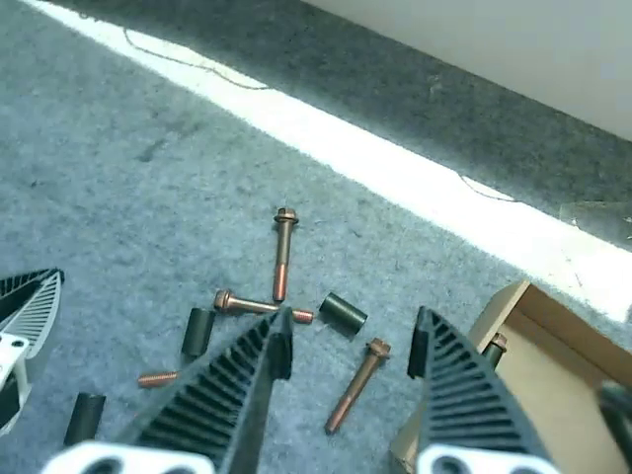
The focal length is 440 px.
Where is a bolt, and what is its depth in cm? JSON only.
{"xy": [378, 351], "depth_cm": 32.6}
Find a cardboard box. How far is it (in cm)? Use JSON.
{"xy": [554, 365], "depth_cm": 34.3}
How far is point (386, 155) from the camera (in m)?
0.401
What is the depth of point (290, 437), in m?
0.317
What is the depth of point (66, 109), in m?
0.399
